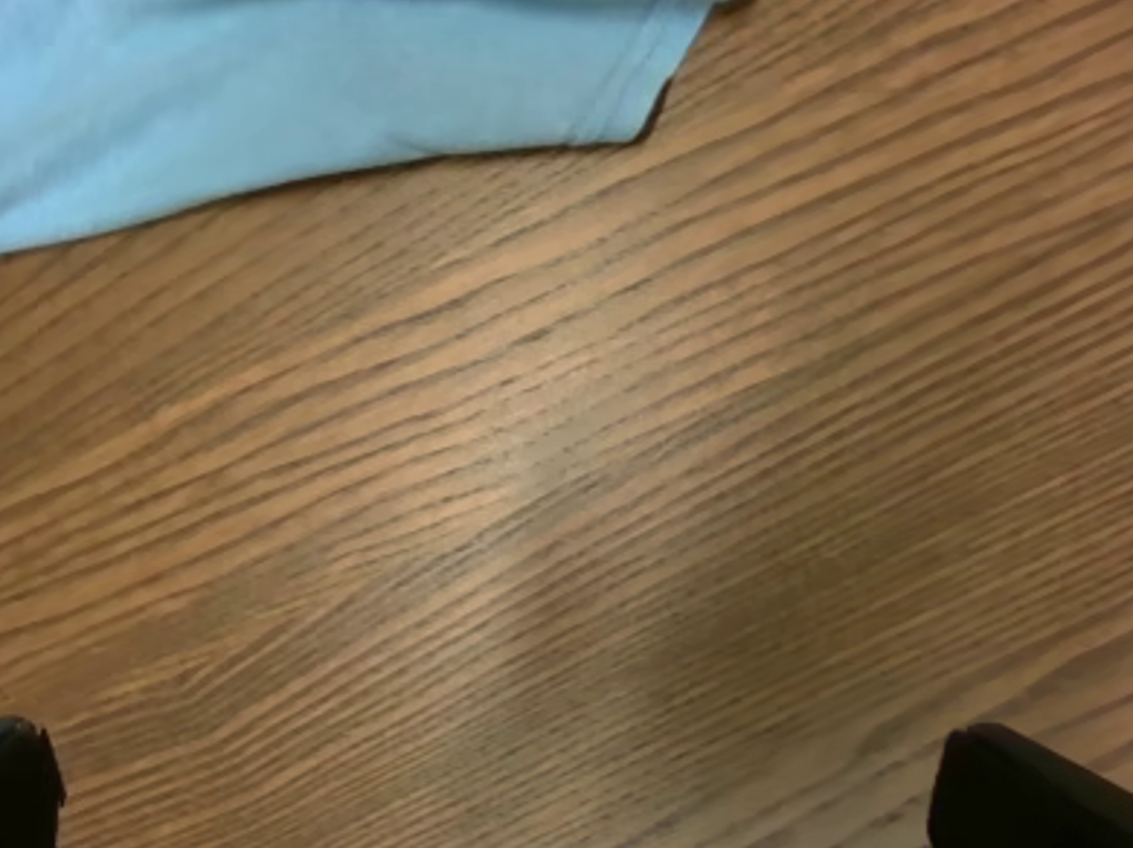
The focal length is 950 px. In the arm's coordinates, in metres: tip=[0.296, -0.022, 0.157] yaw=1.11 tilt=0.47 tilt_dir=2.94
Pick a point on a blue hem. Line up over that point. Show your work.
Blue hem: at (242, 50)
Where the gripper would land: (576, 567)
Gap right in the picture ~ -0.099 m
Gap up in the picture ~ 0.151 m
Picture right, in the arm's axes = (cos(yaw), sin(yaw)) = (cos(1.11), sin(1.11)) = (0.445, 0.896)
Picture up, in the arm's axes = (-sin(yaw), cos(yaw)) = (-0.896, 0.445)
Move = gap right * picture right + gap up * picture up = -0.099 * (0.445, 0.896) + 0.151 * (-0.896, 0.445) = (-0.179, -0.022) m
Target = tip + move = (0.296, -0.022) + (-0.179, -0.022) = (0.117, -0.044) m
Length of the move = sqrt((-0.179)**2 + (-0.022)**2) = 0.180 m
Lined up to begin with (within 0.02 m)? 0.180 >= 0.02, so no
